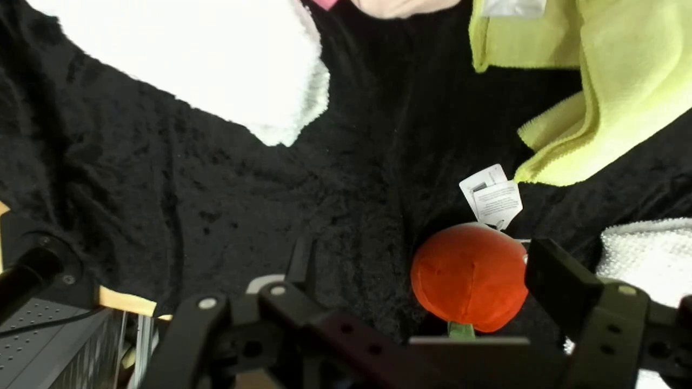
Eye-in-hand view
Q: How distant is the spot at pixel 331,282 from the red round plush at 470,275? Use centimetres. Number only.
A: 12.9
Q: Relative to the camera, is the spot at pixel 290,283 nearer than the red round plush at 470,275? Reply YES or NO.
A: YES
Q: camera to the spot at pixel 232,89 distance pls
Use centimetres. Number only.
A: 21.2
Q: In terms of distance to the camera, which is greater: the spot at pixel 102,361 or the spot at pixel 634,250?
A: spot at pixel 102,361
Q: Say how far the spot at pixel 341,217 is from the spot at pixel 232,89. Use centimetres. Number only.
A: 13.9
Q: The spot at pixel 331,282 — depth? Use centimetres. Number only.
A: 34.2
